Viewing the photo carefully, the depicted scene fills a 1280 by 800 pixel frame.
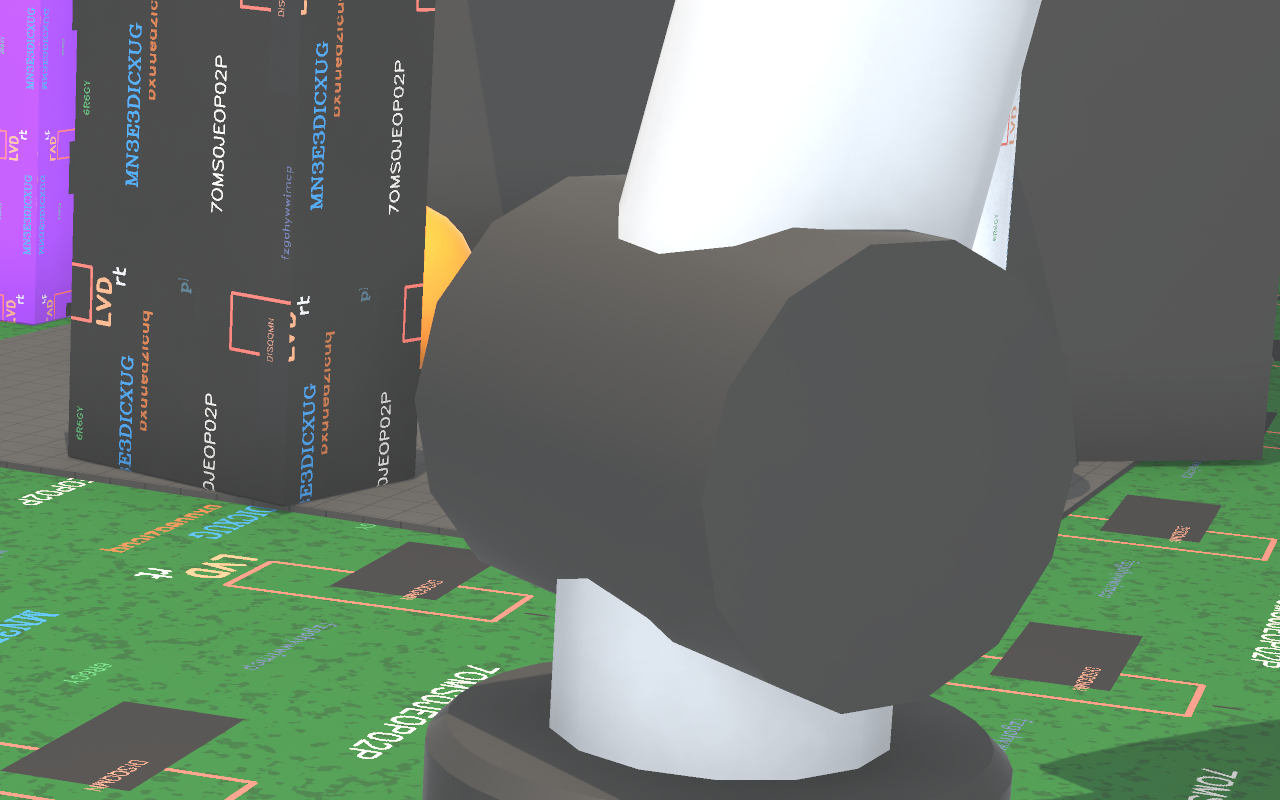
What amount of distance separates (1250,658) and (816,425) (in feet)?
1.012

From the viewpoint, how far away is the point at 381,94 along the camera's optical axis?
3.020 feet

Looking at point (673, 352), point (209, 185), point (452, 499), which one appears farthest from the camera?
point (209, 185)

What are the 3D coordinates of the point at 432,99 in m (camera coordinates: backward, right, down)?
(-1.445, -0.098, -0.142)

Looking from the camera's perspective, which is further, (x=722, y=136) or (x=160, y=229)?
(x=160, y=229)

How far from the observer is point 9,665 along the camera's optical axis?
2.434ft

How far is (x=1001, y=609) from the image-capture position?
57.6cm

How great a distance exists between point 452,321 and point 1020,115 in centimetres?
45.5

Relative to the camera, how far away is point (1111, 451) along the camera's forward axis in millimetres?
1051

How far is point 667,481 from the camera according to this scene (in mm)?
537

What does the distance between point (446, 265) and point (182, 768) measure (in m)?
0.459

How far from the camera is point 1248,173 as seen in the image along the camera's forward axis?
3.430ft

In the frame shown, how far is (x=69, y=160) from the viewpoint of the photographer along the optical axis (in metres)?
1.216

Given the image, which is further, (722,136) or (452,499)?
(452,499)

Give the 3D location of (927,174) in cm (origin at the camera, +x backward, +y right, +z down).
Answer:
(-56.4, 5.3, -4.1)

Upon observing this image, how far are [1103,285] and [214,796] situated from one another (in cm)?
47.3

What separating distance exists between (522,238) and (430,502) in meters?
0.342

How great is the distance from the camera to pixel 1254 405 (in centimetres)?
106.4

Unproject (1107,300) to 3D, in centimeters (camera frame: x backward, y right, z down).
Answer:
(-103.9, 15.8, -3.4)

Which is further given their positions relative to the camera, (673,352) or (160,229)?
(160,229)

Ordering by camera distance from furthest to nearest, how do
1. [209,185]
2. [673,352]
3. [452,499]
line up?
[209,185], [452,499], [673,352]

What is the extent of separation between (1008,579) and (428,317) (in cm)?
55.5

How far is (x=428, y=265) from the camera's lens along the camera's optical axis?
110.5cm
